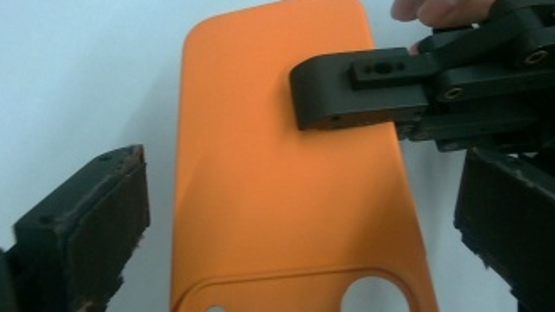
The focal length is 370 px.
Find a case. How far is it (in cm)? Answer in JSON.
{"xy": [292, 192], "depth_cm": 11.7}
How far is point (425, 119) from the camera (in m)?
0.132
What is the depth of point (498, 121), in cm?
13.3
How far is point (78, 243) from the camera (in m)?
0.065
